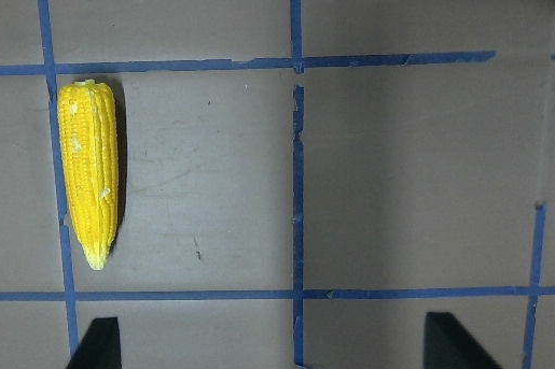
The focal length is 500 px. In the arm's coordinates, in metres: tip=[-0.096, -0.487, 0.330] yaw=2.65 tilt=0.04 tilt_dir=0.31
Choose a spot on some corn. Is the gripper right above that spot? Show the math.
Corn: pixel (86, 109)
Where the gripper would land: (253, 158)
Offset right in the picture ≈ -0.148 m
Offset up in the picture ≈ 0.054 m
Picture right, in the arm's axes = (cos(yaw), sin(yaw)) = (cos(2.65), sin(2.65)) = (-0.882, 0.472)
Picture up, in the arm's axes = (-sin(yaw), cos(yaw)) = (-0.472, -0.882)
Move = offset right × picture right + offset up × picture up = -0.148 × (-0.882, 0.472) + 0.054 × (-0.472, -0.882) = (0.105, -0.117) m
Goal = tip + move = (-0.096, -0.487) + (0.105, -0.117) = (0.009, -0.604) m
Distance to move = √(0.105² + (-0.117)²) = 0.157 m
Lined up (within 0.02 m)? 0.157 ≥ 0.02, so no
